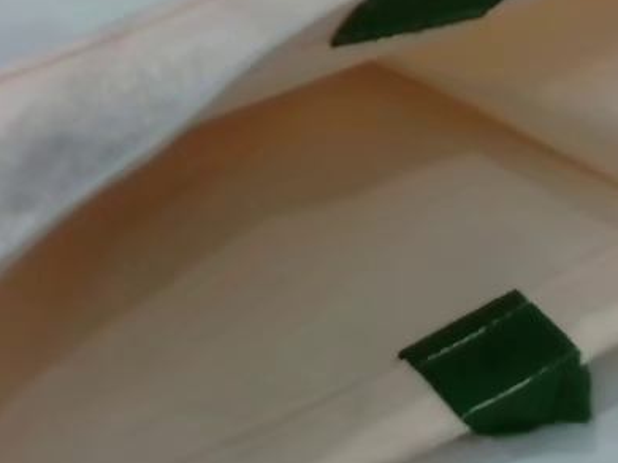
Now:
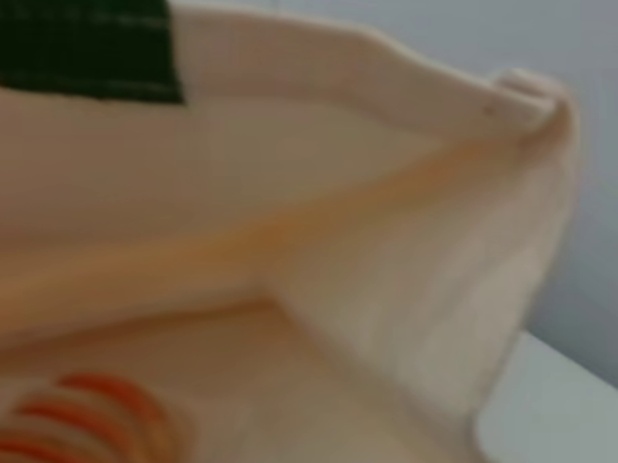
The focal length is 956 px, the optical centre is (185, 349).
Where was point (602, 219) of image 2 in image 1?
out of view
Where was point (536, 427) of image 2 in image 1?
out of view
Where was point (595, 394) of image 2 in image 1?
out of view
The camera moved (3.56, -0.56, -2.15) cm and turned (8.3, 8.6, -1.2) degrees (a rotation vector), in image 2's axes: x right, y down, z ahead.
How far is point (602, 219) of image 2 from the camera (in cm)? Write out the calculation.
Match in image 1: out of view, so can't triangulate
Depth ≈ 37.5 cm
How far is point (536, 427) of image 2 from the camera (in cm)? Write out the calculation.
Match in image 1: out of view, so can't triangulate
Depth ≈ 32.5 cm
